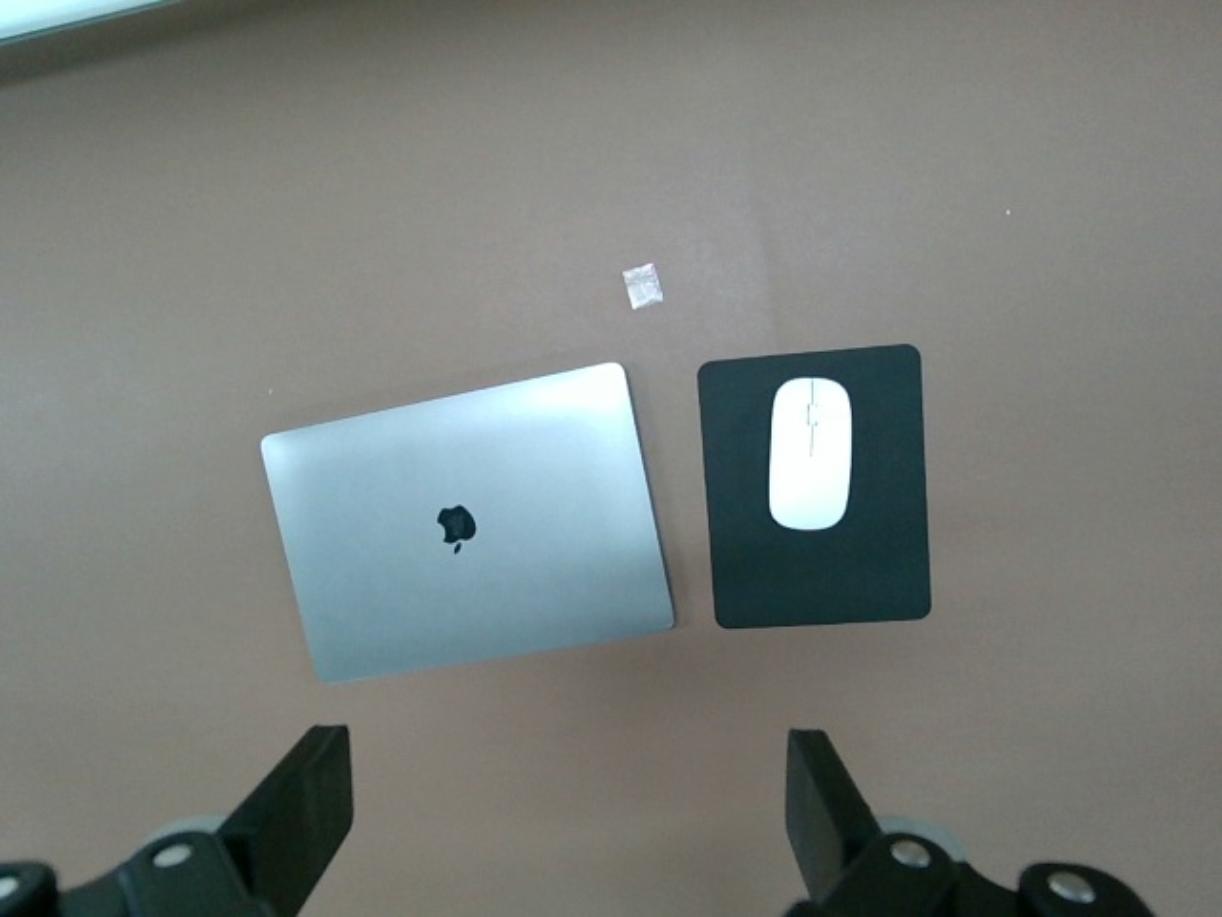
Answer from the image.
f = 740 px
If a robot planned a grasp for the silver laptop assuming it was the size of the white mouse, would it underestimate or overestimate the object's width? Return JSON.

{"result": "underestimate"}

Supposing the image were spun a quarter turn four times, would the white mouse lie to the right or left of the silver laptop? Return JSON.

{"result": "right"}

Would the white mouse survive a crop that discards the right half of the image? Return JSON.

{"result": "no"}

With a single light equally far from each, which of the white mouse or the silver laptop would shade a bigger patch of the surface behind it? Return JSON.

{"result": "the silver laptop"}

